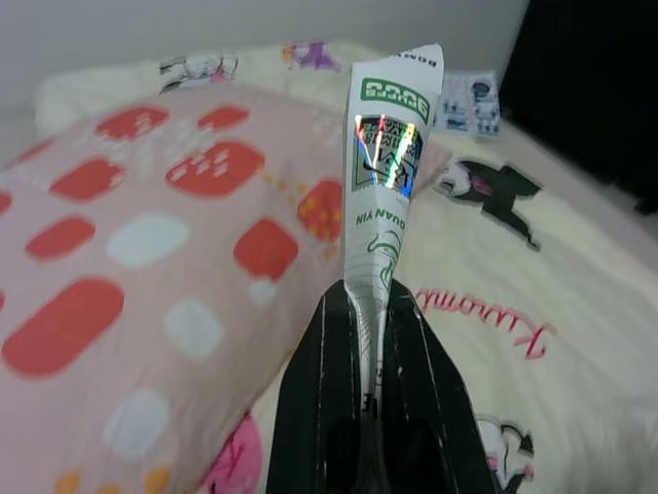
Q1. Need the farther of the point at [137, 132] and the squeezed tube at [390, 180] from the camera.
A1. the point at [137, 132]

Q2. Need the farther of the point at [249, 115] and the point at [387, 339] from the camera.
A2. the point at [249, 115]

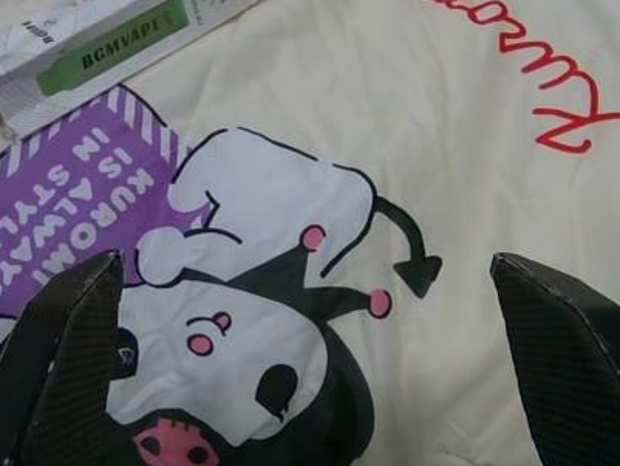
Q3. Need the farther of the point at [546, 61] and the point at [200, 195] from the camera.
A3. the point at [546, 61]

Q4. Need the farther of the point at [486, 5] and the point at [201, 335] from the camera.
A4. the point at [486, 5]

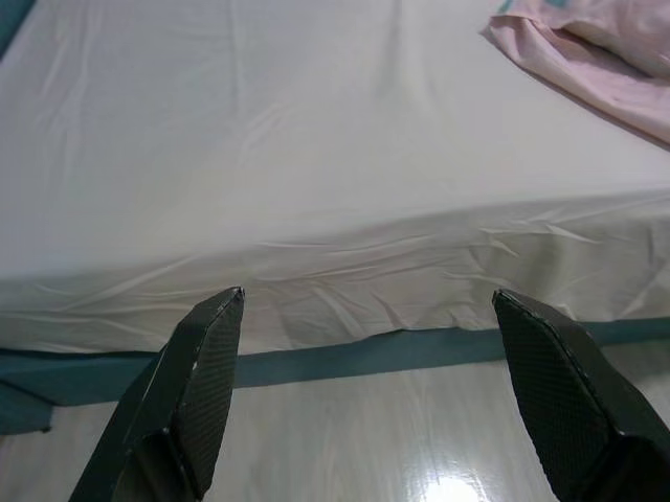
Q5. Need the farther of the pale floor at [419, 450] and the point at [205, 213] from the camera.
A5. the pale floor at [419, 450]

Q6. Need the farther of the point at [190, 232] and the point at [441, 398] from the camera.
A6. the point at [441, 398]

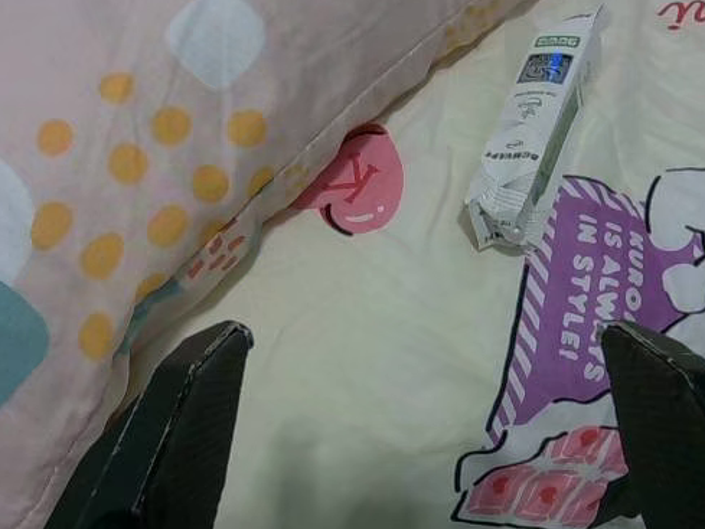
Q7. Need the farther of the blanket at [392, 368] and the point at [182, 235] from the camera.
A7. the blanket at [392, 368]

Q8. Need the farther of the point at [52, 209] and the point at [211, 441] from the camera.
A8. the point at [52, 209]

